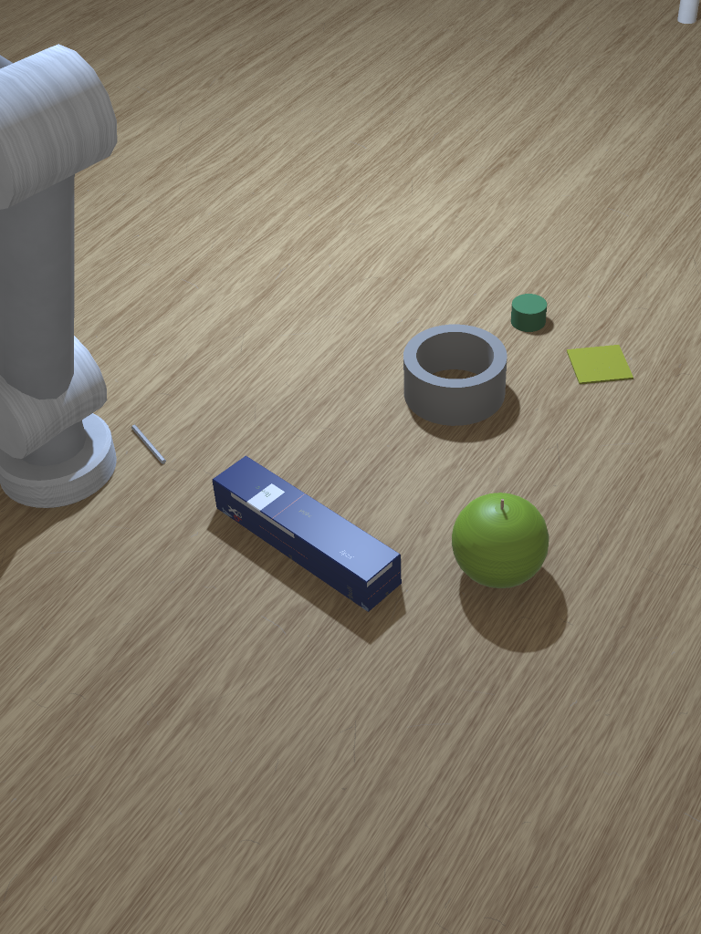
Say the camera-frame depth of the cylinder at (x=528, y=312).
Maybe 126.4 centimeters.

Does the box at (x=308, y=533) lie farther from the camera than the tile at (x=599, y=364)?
no

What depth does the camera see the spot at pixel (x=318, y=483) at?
Close to 112.1 centimeters.

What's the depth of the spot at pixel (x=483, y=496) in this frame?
Its depth is about 100.2 centimeters.

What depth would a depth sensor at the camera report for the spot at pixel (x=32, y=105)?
It's 80.3 centimeters away.

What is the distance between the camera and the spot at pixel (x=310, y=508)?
About 104.3 centimeters.

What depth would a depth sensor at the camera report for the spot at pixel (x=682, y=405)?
Close to 118.0 centimeters.

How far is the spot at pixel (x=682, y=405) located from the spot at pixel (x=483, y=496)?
Roughly 29.2 centimeters in a straight line.

